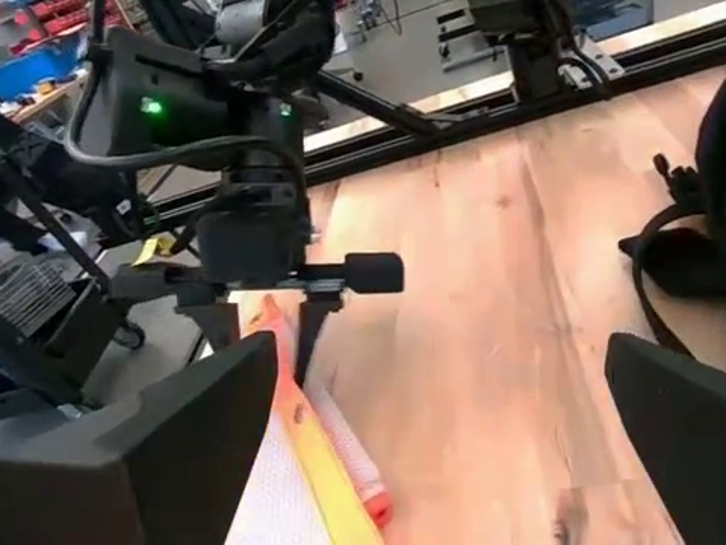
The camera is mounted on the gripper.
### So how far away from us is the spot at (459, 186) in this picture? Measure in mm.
492 millimeters, roughly.

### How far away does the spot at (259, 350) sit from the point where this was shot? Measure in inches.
Roughly 3.7 inches.

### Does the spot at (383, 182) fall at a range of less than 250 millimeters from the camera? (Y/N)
N.

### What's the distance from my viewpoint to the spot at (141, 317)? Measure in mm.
About 2071 millimeters.

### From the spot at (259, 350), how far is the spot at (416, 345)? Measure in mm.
Close to 266 millimeters.

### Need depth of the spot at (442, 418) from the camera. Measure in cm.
I'd estimate 29.7 centimeters.

